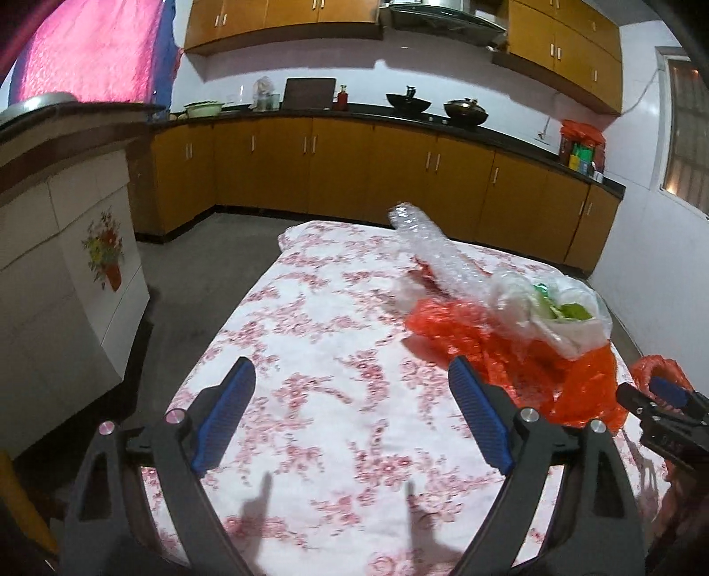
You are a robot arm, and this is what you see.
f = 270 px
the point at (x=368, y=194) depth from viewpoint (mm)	1625
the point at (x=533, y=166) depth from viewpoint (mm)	1306
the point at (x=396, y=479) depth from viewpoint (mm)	153
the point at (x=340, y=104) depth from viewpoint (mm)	1716
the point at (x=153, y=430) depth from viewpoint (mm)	55
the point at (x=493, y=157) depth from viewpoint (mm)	1344
